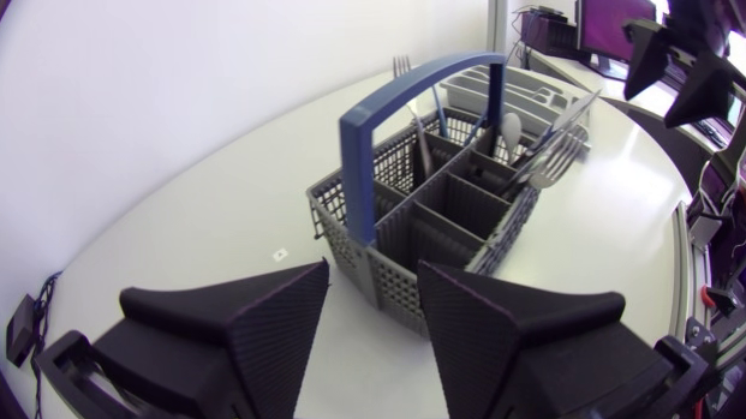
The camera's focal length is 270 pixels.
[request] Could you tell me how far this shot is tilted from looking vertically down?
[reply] roughly 44°
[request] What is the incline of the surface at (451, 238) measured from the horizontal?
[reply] roughly 75°
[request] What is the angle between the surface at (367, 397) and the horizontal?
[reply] roughly 0°
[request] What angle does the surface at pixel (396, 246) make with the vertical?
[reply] roughly 9°
